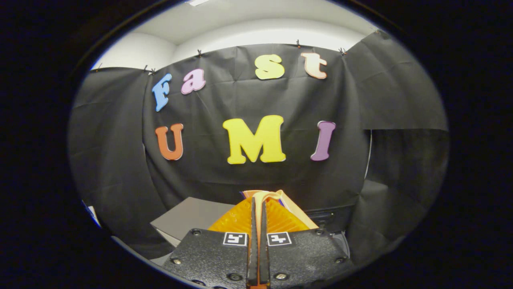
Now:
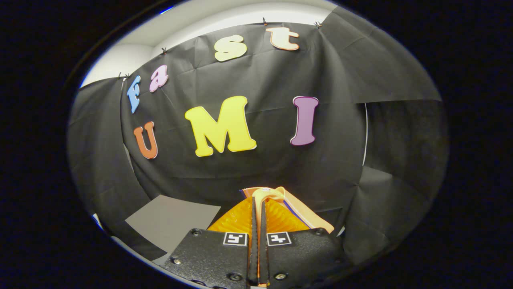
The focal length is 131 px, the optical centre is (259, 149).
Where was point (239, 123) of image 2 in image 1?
[274, 138]
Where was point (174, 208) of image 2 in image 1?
[212, 209]
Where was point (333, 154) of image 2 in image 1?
[342, 169]
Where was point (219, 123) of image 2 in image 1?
[256, 136]
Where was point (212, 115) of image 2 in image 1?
[250, 129]
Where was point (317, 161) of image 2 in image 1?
[329, 174]
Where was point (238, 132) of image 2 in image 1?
[272, 146]
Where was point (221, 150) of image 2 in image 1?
[253, 160]
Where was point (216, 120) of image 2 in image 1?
[254, 134]
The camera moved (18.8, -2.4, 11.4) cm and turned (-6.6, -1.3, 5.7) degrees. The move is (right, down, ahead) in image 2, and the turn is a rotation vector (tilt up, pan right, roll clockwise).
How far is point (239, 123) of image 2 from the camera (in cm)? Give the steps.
Match in image 1: (274, 138)
Lens distortion: small
With the camera's turn undone = (274, 138) rotated by (6.6, 1.3, -5.7) degrees = (275, 121)
Shift in x = 275 - 239 = 36 px
Pixels from centre = 275 - 259 = 16 px
Depth = (focal length * move right - pixels from centre * move ahead) / shift = (131 * 18.8 - 16 * 11.4) / 36 = (2462.8 - 182.4) / 36 = 2280.4 / 36 = 63.3 cm
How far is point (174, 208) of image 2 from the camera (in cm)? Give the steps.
Match in image 1: (212, 209)
Lens distortion: too large to triangulate
Depth by eye: about 40.2 cm
